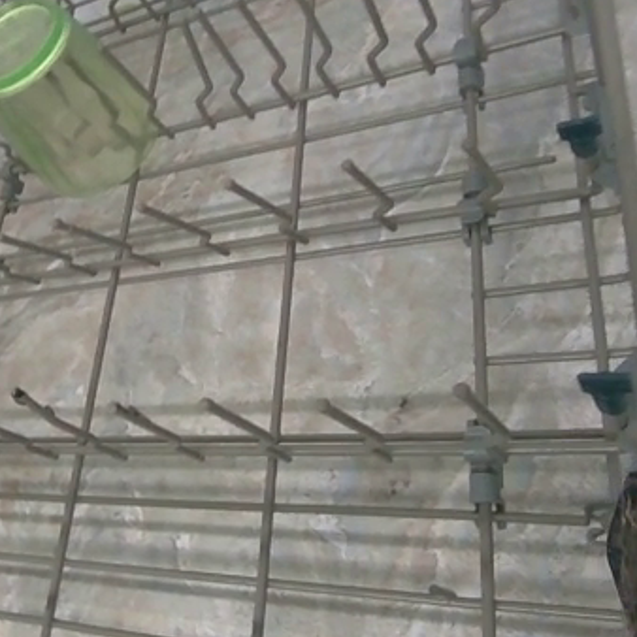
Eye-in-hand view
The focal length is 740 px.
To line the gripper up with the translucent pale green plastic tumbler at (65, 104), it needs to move 0.09 metres left.
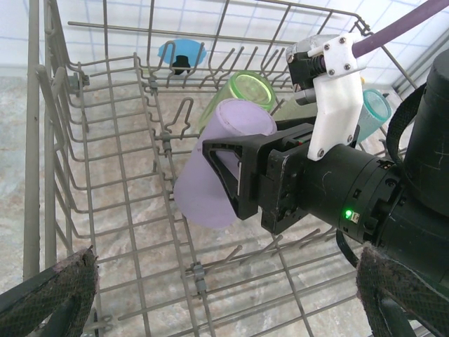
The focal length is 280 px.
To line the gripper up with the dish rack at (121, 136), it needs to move 0.15 metres left.
